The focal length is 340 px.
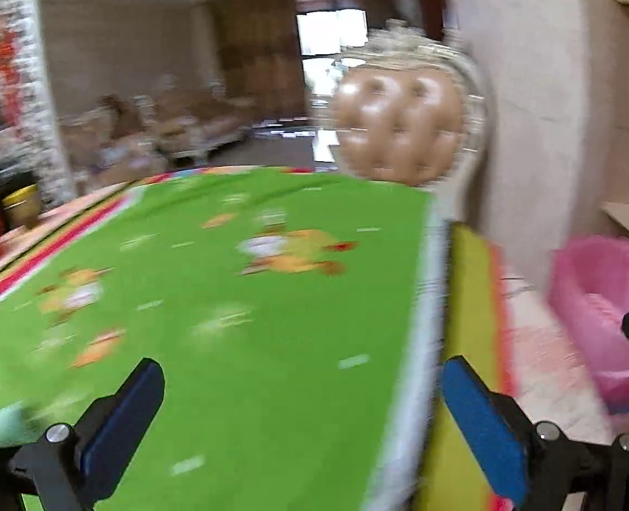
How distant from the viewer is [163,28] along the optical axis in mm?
3704

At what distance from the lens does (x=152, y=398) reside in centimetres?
9.0

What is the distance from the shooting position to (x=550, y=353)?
0.760 ft

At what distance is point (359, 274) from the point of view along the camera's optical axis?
1.182 ft

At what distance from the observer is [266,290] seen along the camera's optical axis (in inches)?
13.88

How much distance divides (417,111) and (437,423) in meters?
0.910

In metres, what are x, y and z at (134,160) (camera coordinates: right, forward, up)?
(-1.639, 2.691, 0.880)

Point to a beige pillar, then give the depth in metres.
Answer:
(524, 98), 0.608 metres

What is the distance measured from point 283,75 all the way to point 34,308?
5.333 meters

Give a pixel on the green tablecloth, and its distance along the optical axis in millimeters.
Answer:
(222, 345), 286 millimeters

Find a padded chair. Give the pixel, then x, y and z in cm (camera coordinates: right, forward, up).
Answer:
(403,131), at (26.6, 93.3, 36.7)

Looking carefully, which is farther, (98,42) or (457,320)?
(98,42)

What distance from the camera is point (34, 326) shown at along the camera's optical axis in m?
0.323

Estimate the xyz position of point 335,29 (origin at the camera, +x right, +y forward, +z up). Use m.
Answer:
(0.344, 4.322, 3.459)

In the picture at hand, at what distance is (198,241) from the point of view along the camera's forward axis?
1.539 ft

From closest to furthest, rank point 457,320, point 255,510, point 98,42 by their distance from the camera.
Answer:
1. point 255,510
2. point 457,320
3. point 98,42

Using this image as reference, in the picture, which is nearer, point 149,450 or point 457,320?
point 149,450

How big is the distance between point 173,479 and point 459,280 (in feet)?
1.042

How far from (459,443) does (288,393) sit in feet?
0.427

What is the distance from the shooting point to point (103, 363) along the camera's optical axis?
0.271 metres
